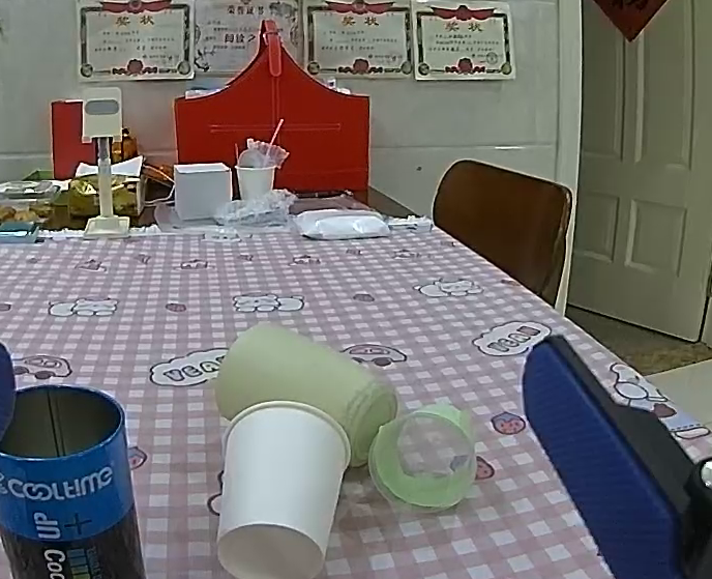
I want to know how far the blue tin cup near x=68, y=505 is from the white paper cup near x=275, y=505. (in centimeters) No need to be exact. 10
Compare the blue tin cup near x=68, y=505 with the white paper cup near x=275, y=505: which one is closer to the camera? blue tin cup
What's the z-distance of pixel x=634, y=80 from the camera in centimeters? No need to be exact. 224
